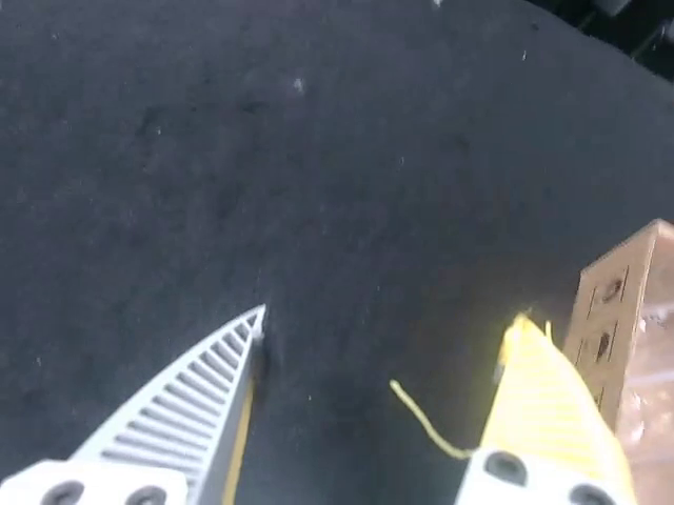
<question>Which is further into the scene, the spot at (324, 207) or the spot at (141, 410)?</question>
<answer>the spot at (324, 207)</answer>
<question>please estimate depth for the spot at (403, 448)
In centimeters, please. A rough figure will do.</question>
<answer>19cm</answer>
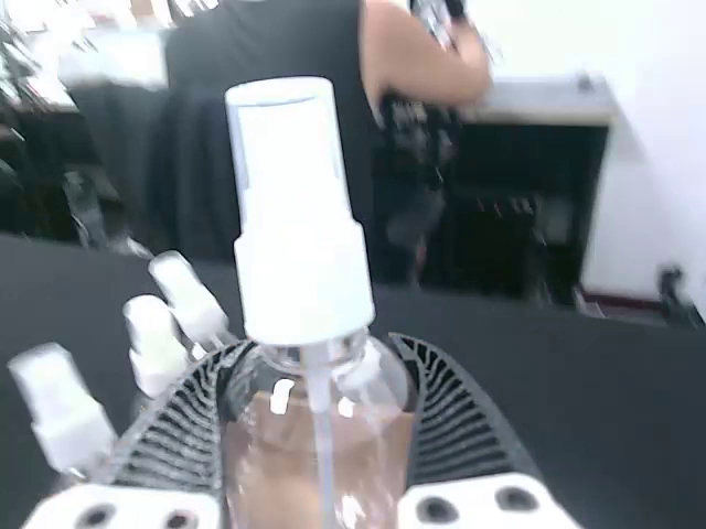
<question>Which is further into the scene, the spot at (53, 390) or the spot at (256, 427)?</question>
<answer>the spot at (53, 390)</answer>
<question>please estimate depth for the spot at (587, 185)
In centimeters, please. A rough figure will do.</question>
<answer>150cm</answer>
